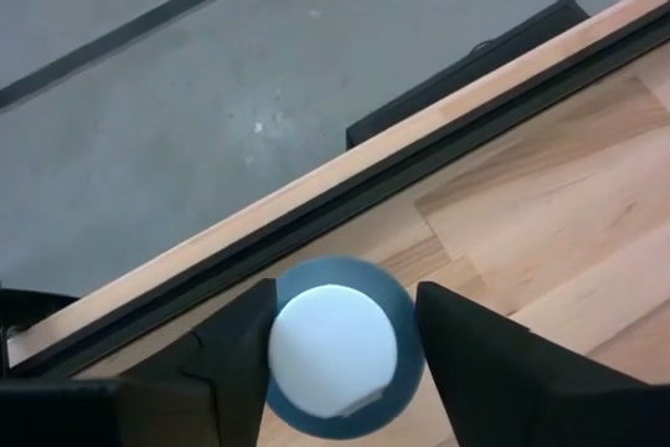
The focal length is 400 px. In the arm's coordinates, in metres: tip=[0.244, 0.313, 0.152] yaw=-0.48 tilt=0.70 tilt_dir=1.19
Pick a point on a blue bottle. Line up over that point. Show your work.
Blue bottle: pixel (335, 350)
Going straight down, the gripper lands at: (348, 297)
Offset right in the picture: about -0.002 m
Offset up in the picture: about -0.015 m
Picture right, in the arm's axes = (cos(yaw), sin(yaw)) = (cos(-0.48), sin(-0.48)) = (0.887, -0.462)
Picture up, in the arm's axes = (-sin(yaw), cos(yaw)) = (0.462, 0.887)
Move = offset right * picture right + offset up * picture up = -0.002 * (0.887, -0.462) + (-0.015) * (0.462, 0.887) = (-0.009, -0.012) m
Goal = tip + move = (0.244, 0.313) + (-0.009, -0.012) = (0.235, 0.301) m
Length of the move = sqrt((-0.009)^2 + (-0.012)^2) = 0.015 m
Lined up before the move (within 0.02 m)? 0.015 < 0.02, so yes
